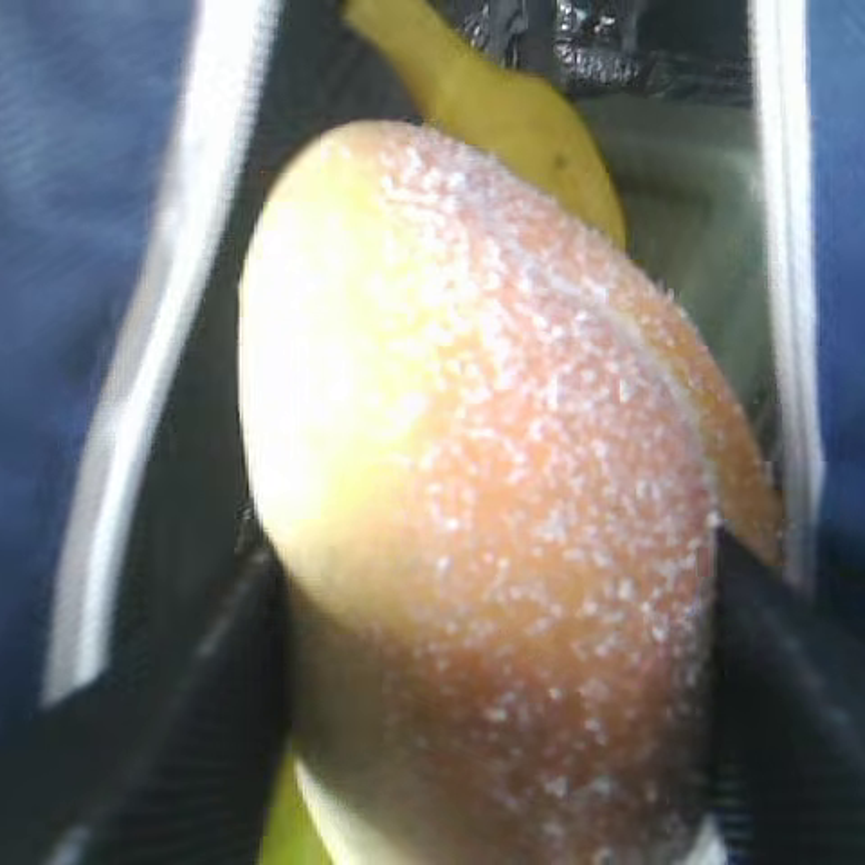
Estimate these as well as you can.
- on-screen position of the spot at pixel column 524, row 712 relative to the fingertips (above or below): below
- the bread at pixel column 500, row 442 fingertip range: 4 centimeters
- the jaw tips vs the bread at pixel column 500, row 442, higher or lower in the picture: lower
